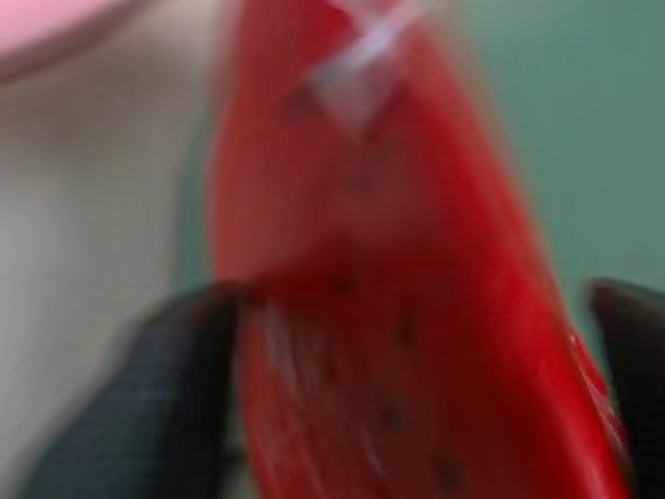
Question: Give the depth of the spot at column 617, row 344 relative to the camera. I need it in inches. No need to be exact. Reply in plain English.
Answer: I'd estimate 3 in.

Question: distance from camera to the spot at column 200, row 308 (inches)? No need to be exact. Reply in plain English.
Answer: About 4 in from the camera.

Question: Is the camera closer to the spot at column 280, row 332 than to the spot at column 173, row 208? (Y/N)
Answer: Y

